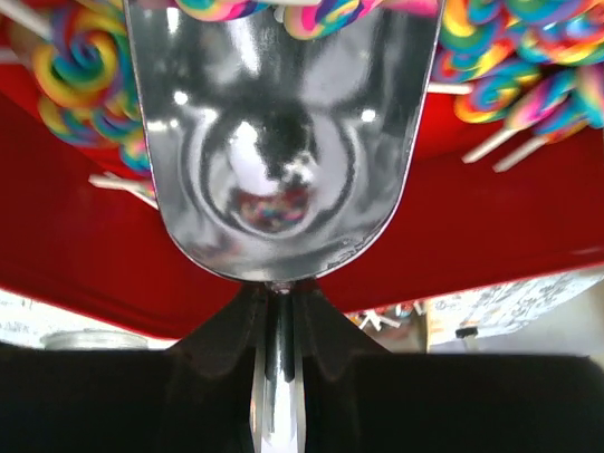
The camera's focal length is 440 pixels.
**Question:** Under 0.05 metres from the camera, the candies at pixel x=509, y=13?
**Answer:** no

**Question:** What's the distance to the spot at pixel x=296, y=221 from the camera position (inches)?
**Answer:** The depth is 4.5 inches.

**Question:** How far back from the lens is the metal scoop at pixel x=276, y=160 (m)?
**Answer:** Roughly 0.109 metres.

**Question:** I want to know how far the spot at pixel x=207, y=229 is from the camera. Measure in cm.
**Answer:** 11.0 centimetres, roughly.

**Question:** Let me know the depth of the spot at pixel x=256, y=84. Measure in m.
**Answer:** I'd say 0.101 metres.

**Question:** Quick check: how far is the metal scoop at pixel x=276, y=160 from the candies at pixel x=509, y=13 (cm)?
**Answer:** Estimated: 7.6 centimetres.

